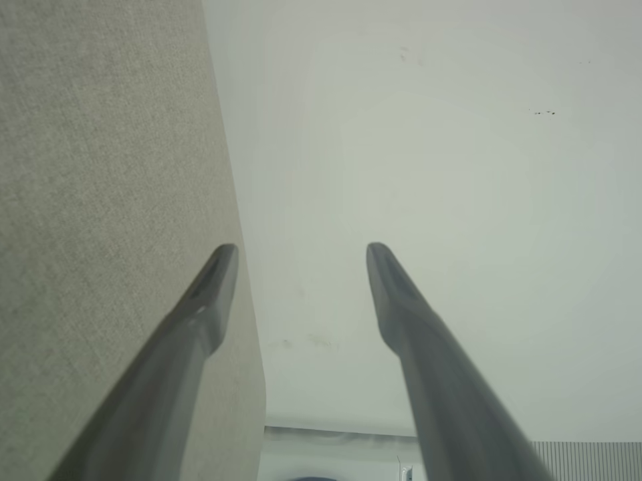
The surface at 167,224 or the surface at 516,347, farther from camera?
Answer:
surface at 516,347
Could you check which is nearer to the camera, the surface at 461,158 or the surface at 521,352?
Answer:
surface at 461,158
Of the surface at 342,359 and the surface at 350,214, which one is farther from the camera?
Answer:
surface at 342,359
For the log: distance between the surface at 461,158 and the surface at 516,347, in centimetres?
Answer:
49.0
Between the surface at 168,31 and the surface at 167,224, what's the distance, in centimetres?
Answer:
13.9
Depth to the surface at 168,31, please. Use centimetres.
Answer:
22.3
